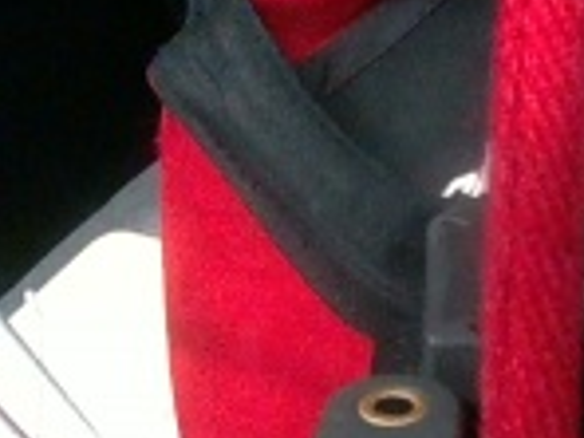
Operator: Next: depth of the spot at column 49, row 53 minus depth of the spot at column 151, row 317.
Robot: The spot at column 49, row 53 is farther by 90.6 centimetres.
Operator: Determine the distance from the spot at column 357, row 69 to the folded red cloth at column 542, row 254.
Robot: roughly 8.6 centimetres
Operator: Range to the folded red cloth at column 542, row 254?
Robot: The camera is 7.0 centimetres from the folded red cloth at column 542, row 254.
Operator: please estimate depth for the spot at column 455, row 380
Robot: 8.1 centimetres or so.
